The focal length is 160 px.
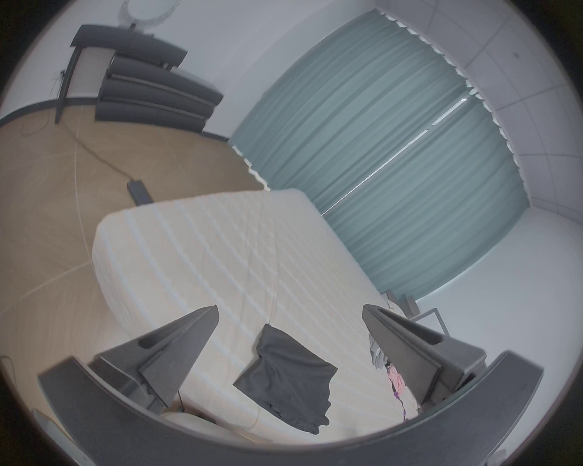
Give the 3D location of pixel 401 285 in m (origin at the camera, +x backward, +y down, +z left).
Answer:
(-1.666, 0.652, -1.376)

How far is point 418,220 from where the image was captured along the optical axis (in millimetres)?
1395

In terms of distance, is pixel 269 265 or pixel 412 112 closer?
pixel 269 265

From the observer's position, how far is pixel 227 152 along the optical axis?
5.881 feet

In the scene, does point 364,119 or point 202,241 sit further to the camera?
point 364,119

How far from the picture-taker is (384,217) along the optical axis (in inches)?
60.45

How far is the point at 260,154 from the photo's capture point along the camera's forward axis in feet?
6.101

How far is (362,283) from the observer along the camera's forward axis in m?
1.227

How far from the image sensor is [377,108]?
1.227 m

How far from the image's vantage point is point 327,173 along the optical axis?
1.639 meters

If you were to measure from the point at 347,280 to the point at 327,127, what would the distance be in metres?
1.544

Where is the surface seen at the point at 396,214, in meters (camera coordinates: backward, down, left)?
(-1.475, -0.202, -1.117)

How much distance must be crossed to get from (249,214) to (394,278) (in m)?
1.871

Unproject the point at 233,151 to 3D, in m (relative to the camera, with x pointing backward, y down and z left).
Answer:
(-1.949, -1.126, 0.787)

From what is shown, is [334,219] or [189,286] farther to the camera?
[334,219]

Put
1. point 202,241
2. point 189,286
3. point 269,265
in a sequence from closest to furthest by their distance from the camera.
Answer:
point 189,286 → point 202,241 → point 269,265

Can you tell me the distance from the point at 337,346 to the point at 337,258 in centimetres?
66.8

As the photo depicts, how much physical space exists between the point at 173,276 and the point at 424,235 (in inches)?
80.84

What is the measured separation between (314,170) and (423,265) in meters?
1.697

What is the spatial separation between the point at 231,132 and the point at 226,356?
236.6 centimetres

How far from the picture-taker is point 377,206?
5.030 ft

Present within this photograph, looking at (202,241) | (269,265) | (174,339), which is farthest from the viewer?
(269,265)

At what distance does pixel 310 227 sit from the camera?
3.617ft
